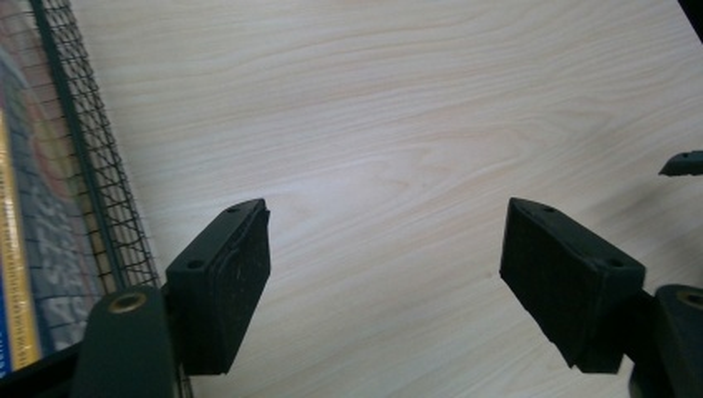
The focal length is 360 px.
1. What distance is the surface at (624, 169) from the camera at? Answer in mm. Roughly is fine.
340 mm
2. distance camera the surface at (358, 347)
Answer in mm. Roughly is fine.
240 mm
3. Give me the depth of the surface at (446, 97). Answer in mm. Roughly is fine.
307 mm
